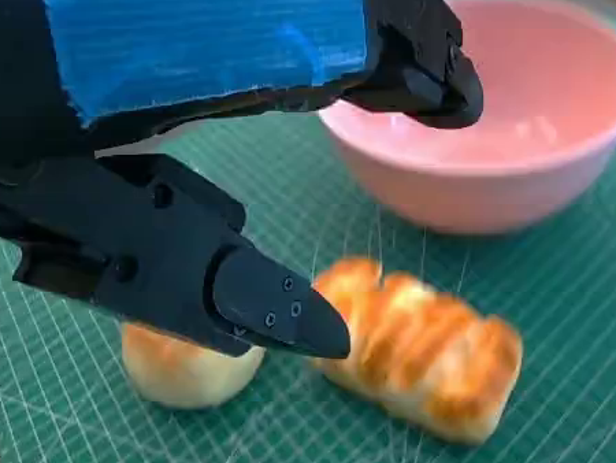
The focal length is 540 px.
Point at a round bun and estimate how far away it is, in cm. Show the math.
Location: (189, 367)
Edge pixels: (122, 359), (246, 383)
Size in the image = sqrt((246 - 122)^2 + (383 - 359)^2) = 126 px
True size ≈ 6.3 cm
Depth = focal length * true size / size in the image = 540 * 6.3 / 126 = 27.0 cm
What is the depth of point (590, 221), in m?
0.341
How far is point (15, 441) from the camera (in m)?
0.275
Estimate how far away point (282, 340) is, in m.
0.125
